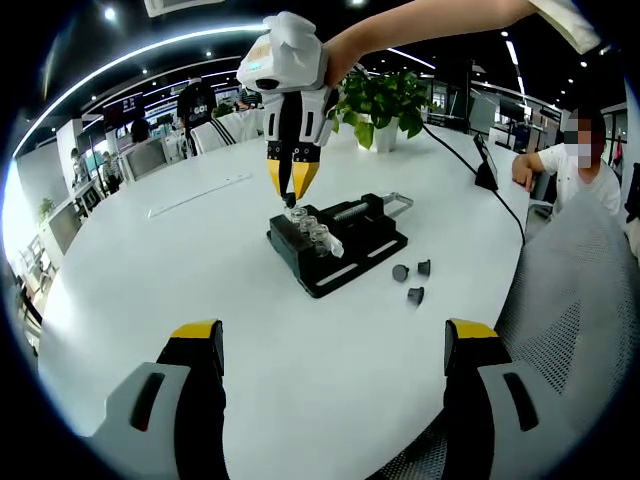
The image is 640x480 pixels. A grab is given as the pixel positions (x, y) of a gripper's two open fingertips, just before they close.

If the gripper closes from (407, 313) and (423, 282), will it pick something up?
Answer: Yes

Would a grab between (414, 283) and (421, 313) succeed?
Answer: Yes

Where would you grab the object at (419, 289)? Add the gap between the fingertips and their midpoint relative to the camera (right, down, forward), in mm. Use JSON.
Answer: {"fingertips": [[414, 285], [416, 311]], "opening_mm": 34, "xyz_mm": [89, 68, 197]}

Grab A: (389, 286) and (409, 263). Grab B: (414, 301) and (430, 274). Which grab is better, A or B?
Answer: A

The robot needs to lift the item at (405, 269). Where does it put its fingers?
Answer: [[387, 266], [412, 284]]

